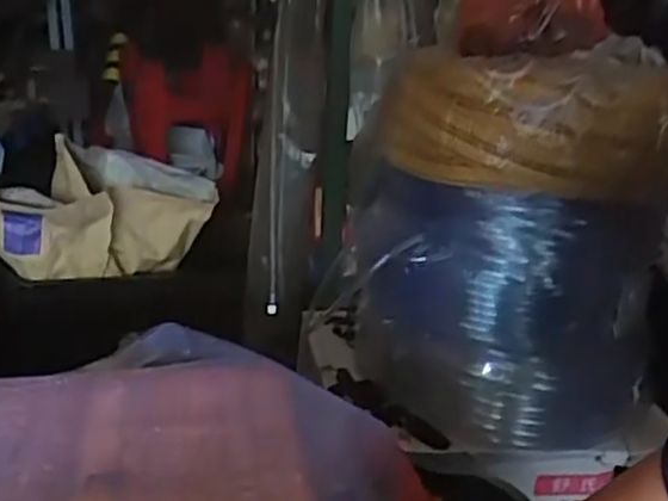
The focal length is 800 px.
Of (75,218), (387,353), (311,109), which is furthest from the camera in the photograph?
(311,109)

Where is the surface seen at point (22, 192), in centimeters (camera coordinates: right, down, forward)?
(-42.0, -7.8, 106.9)

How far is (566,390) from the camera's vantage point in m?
0.92

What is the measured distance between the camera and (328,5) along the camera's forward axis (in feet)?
3.79

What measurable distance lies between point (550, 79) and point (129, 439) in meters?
0.55

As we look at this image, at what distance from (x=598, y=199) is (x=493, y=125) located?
0.13 meters

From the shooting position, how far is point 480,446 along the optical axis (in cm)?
92.1

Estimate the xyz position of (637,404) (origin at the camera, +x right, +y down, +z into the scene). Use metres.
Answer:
(0.365, 0.186, 0.966)

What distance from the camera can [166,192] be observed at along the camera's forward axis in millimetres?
1306

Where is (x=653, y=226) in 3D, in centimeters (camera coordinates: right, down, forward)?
(34.9, -2.7, 87.8)

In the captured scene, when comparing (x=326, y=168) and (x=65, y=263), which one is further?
(x=326, y=168)

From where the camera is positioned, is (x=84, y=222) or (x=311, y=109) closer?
(x=84, y=222)

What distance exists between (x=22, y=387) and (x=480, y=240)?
20.31 inches

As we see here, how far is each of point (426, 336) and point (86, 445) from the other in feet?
1.70

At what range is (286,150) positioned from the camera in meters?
1.18

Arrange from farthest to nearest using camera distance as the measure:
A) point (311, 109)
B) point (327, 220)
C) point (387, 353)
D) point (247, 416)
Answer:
point (327, 220), point (311, 109), point (387, 353), point (247, 416)

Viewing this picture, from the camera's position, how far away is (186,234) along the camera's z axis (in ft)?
4.24

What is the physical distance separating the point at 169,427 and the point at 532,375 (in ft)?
1.69

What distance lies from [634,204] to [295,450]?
19.84 inches

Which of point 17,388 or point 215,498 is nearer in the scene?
point 215,498

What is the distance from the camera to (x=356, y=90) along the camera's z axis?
108.0 cm

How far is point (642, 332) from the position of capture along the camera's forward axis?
93.6 cm

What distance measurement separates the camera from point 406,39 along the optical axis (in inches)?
41.92
